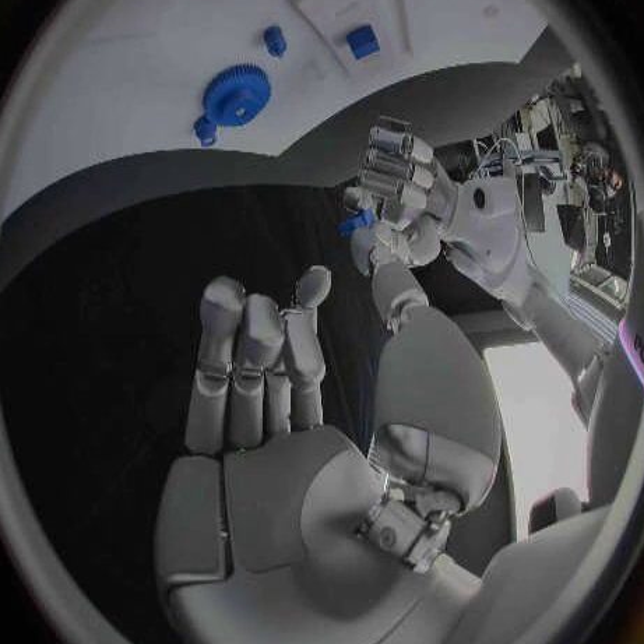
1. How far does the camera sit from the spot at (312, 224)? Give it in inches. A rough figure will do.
44 inches
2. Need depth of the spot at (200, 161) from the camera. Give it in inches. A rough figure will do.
7 inches
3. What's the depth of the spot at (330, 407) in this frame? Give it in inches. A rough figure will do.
46 inches
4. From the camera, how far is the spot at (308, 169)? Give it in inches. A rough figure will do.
16 inches
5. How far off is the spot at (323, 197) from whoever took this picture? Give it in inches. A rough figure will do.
49 inches
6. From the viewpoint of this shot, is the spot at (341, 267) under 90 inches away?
yes
